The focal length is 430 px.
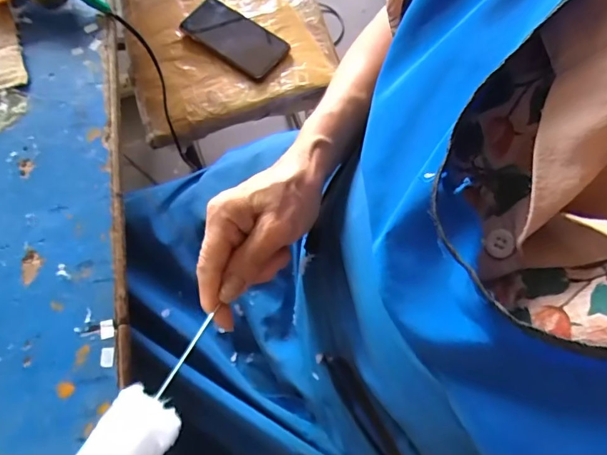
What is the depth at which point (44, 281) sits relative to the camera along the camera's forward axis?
12.44 inches

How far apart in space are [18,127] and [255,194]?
0.760ft

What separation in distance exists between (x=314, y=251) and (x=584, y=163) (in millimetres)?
208

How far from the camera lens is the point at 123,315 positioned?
1.034 ft

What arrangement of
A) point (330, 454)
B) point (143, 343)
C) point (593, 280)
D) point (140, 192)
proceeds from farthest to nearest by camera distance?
point (140, 192) → point (143, 343) → point (330, 454) → point (593, 280)

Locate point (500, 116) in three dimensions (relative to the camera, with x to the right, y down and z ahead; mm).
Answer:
(86, -49, 185)

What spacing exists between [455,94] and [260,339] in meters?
0.252

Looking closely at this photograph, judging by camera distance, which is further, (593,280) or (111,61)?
(111,61)

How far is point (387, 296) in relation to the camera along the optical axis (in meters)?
0.214

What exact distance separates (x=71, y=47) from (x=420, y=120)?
0.340 m

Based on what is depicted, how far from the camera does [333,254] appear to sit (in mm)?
324

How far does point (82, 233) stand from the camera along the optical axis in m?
0.327

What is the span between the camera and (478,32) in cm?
18.9

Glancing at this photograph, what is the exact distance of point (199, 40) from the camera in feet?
2.088

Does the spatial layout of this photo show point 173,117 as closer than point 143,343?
No

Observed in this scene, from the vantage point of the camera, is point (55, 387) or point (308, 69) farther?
point (308, 69)

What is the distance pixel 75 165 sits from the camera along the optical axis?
346mm

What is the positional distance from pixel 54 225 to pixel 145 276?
0.307 feet

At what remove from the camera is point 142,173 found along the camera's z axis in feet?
3.562

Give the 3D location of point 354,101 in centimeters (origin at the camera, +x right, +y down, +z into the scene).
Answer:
(4.1, -10.1, 33.3)

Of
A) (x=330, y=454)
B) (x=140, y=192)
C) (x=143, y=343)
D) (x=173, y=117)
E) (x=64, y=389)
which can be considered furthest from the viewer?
(x=173, y=117)

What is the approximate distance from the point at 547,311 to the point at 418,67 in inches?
5.26

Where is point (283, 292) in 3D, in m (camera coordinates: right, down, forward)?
(-0.018, 0.055, 0.377)
